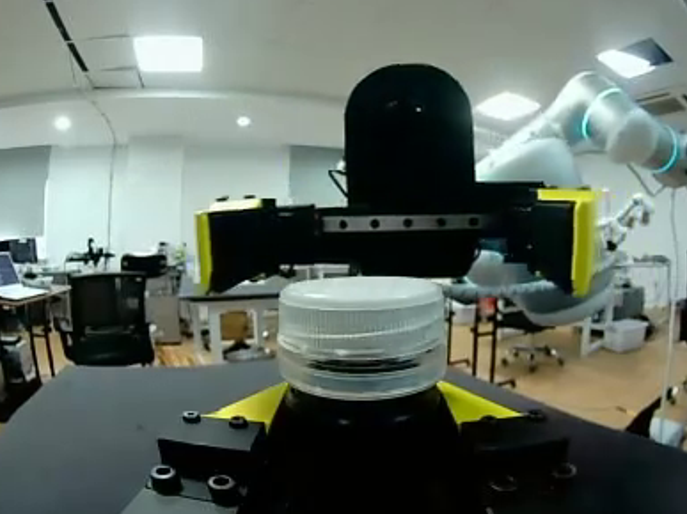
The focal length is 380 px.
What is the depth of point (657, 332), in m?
3.286
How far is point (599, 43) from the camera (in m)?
1.856
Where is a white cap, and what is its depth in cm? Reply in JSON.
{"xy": [361, 337], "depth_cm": 8.4}
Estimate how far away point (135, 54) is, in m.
1.862
